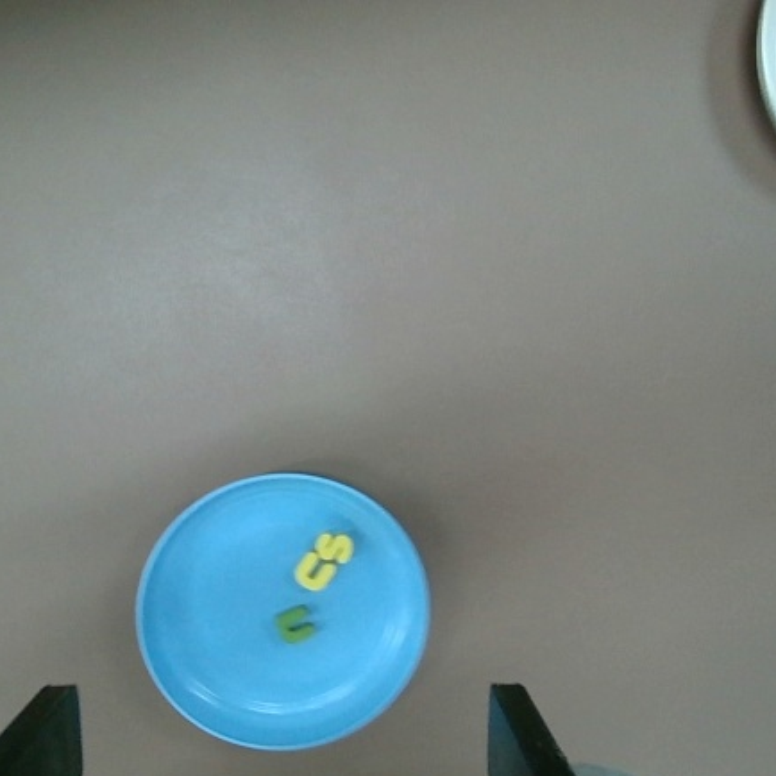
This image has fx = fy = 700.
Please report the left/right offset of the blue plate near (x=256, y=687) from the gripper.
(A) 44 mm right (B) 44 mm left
B
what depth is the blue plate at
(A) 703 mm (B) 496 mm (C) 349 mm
B
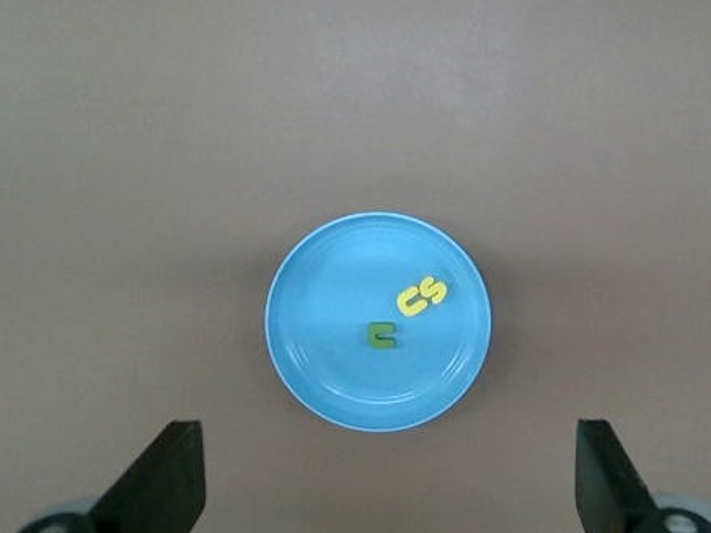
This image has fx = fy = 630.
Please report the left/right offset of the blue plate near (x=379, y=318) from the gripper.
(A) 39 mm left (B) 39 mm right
A
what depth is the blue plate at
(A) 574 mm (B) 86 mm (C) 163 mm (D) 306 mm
A
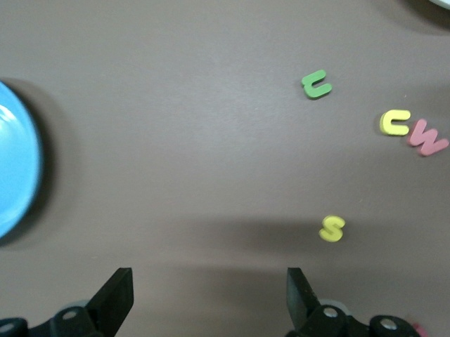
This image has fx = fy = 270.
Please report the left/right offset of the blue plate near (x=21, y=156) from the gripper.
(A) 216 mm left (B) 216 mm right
A
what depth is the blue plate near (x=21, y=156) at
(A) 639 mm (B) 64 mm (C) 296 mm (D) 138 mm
C
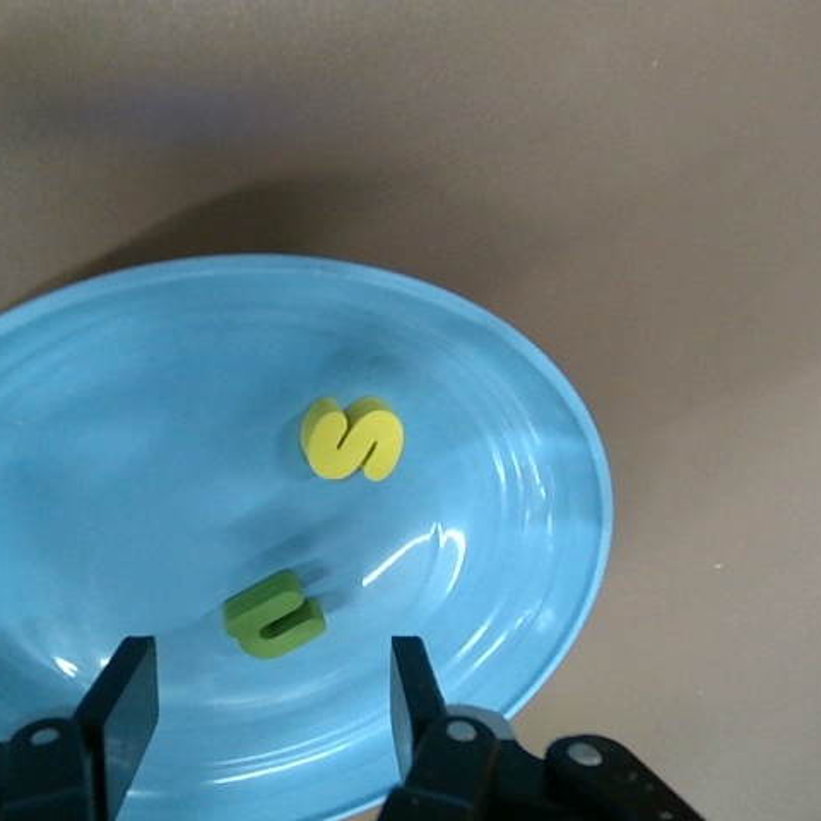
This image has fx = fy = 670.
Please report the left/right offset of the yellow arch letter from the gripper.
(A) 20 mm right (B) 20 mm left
A
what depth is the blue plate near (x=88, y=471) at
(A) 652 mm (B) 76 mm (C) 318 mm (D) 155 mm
D
